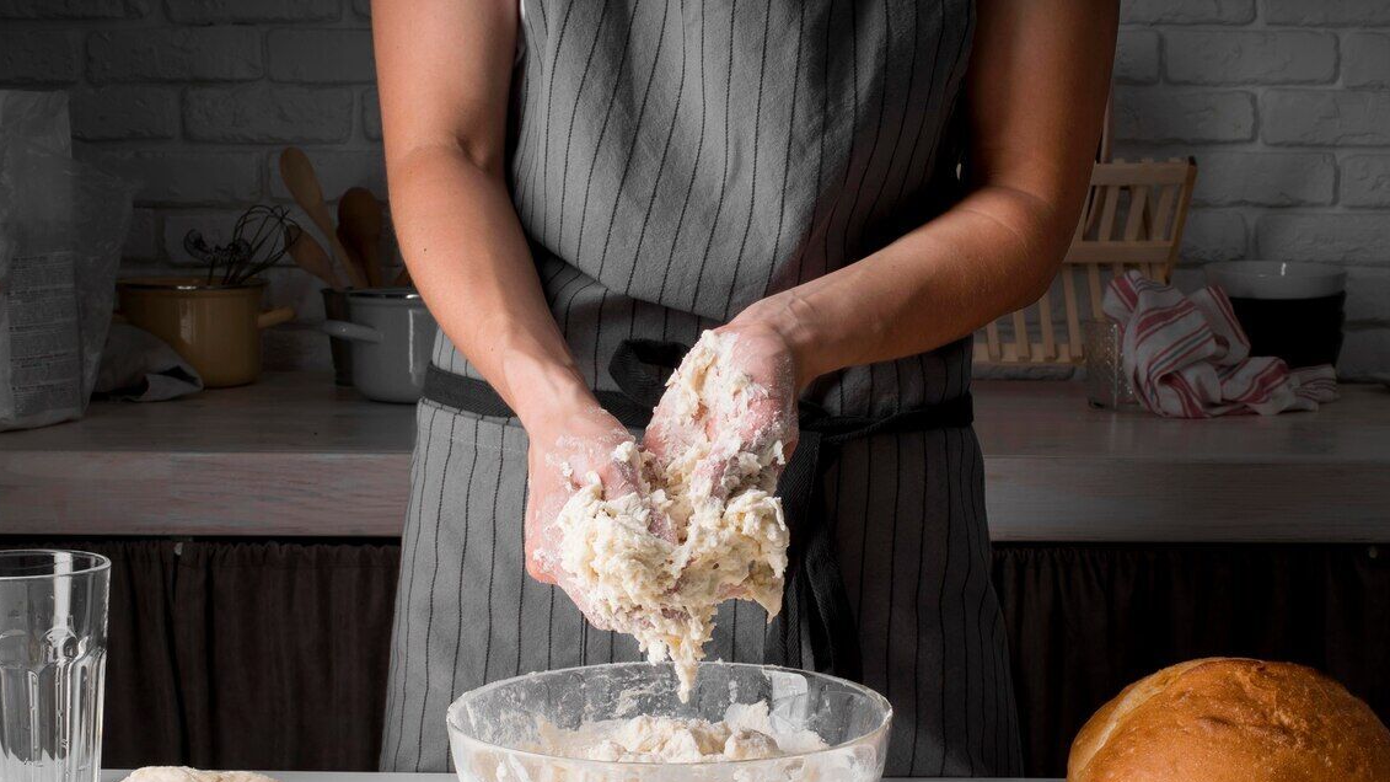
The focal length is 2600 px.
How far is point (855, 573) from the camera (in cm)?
174.8
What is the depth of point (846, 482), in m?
1.72
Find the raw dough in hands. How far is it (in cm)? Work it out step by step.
Pixel: (690, 510)
Edges: (642, 647), (730, 338)
Apparent span = √((730 - 642)² + (647 - 338)²) = 321 px
Actual span ≈ 17.0 cm
Distance from the camera = focal length · actual span / apparent span = 2600 · 17.0 / 321 = 137.7 cm
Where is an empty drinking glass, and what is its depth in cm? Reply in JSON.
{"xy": [25, 685], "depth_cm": 141.0}
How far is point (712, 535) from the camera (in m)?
1.37
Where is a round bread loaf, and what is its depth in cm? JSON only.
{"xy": [1227, 764], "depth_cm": 132.5}
